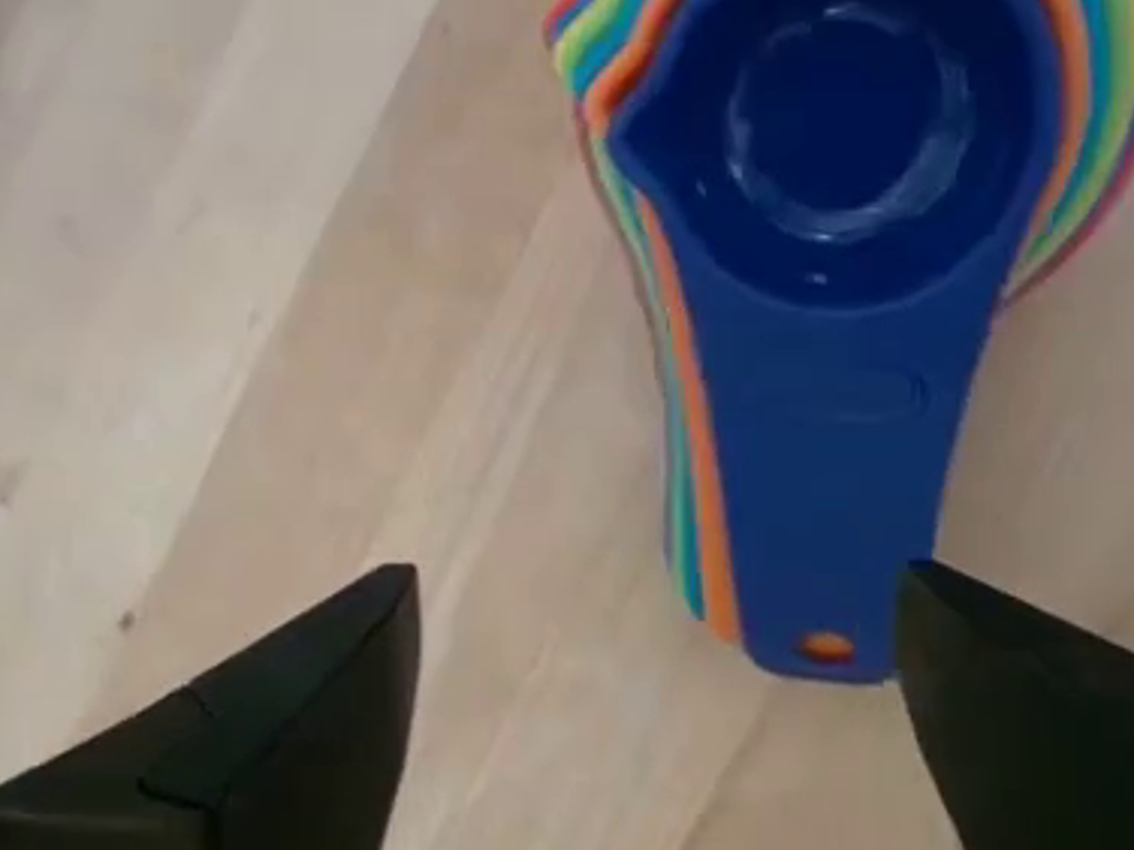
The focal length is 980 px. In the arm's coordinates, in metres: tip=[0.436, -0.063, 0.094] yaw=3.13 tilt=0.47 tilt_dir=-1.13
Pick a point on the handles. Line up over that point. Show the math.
Handles: pixel (815, 513)
Spot straight below the gripper: (713, 585)
Error right in the image: about 0.017 m
Error up in the image: about 0.012 m
Image right, in the arm's axes = (cos(yaw), sin(yaw)) = (cos(3.13), sin(3.13)) = (-1.000, 0.012)
Image up, in the arm's axes = (-sin(yaw), cos(yaw)) = (-0.012, -1.000)
Move = error right * image right + error up * image up = 0.017 * (-1.000, 0.012) + 0.012 * (-0.012, -1.000) = (-0.017, -0.012) m
Target = tip + move = (0.436, -0.063) + (-0.017, -0.012) = (0.419, -0.075) m
Distance to move = sqrt((-0.017)^2 + (-0.012)^2) = 0.021 m
Lined up before moving (within 0.02 m)? 0.021 >= 0.02, so no
